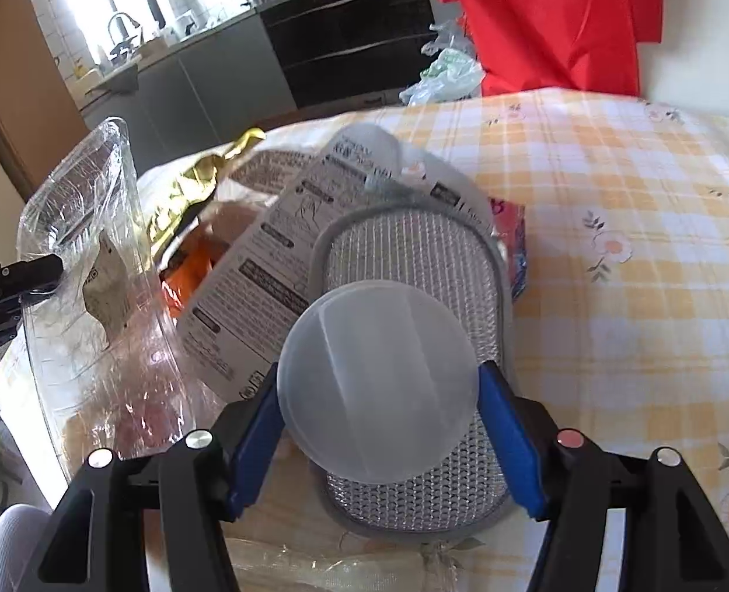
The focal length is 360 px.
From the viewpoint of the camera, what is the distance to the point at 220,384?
0.508 feet

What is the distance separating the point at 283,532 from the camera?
0.495ft

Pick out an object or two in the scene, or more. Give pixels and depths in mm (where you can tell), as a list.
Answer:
- checked tablecloth (677, 257): 175 mm
- white printed card (266, 268): 172 mm
- silver mesh pack (412, 257)
- white round lid (384, 325): 109 mm
- clear film wrapper (337, 571)

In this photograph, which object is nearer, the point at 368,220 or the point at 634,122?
the point at 368,220

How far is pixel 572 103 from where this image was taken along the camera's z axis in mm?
331

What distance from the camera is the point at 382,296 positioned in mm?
113

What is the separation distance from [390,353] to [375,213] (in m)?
0.09

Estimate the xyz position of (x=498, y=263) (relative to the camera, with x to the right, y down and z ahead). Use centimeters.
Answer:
(6.4, -1.5, 16.4)

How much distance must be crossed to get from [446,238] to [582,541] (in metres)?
0.14

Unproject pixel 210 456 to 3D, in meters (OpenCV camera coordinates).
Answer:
(-0.036, 0.038, 0.073)

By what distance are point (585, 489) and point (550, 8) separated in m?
0.45

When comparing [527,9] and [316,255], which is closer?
[316,255]

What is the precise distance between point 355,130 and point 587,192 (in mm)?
189

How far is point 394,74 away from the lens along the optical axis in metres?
1.64

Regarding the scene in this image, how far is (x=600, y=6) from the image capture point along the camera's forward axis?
0.23 meters

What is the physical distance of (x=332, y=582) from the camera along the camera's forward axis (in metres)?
0.13

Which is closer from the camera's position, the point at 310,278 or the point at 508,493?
the point at 508,493

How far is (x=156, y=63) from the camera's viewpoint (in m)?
1.24
